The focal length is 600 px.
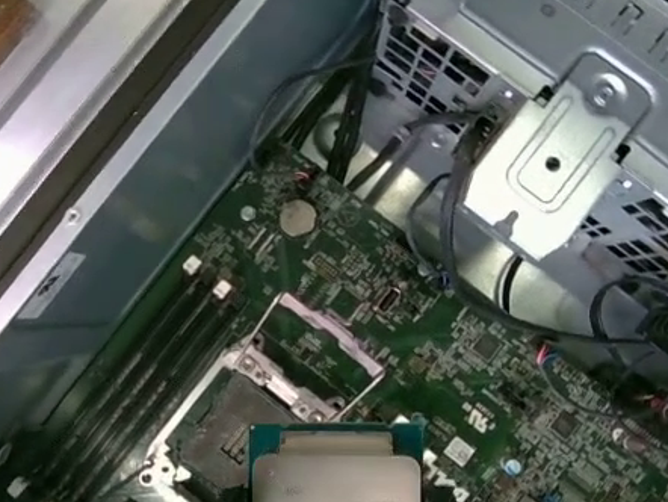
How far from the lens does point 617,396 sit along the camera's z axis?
321 mm

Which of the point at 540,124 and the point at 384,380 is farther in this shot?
the point at 384,380

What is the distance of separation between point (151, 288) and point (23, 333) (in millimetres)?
106

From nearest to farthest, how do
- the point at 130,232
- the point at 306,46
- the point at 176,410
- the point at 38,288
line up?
the point at 38,288 → the point at 130,232 → the point at 306,46 → the point at 176,410

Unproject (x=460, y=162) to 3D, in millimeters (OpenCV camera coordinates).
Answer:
(54, -38, 263)

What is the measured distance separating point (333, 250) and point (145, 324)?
0.11 metres

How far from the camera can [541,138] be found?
255 millimetres

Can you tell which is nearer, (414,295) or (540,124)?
(540,124)

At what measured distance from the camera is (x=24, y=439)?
310 millimetres

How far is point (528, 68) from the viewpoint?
0.847 ft

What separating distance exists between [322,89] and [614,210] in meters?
0.17

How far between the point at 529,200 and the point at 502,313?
89mm

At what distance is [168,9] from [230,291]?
18.1 cm

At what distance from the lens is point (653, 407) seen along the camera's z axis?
31.8cm

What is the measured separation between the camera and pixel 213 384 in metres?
0.32

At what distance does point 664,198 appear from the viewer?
0.26m

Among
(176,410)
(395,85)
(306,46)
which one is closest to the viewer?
(306,46)

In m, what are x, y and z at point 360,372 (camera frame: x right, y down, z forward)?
(0.014, 0.066, 0.323)

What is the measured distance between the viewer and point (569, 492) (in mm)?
320

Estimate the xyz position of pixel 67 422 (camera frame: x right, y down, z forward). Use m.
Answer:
(-0.145, 0.093, 0.314)

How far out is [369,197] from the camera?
0.35 meters

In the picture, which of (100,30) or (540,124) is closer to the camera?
(540,124)

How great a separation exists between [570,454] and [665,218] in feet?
0.44
